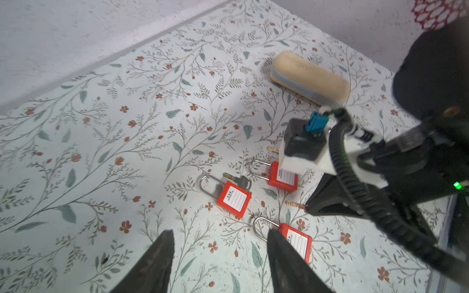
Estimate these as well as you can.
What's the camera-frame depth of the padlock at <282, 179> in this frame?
279 mm

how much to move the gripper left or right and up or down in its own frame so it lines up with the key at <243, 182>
43 mm to the right, 98 mm down

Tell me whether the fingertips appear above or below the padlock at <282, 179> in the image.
below

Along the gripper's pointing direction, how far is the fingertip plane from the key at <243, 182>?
170 mm

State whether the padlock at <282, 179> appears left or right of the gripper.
right

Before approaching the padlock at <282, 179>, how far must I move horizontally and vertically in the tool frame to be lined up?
108 mm to the right, 86 mm down

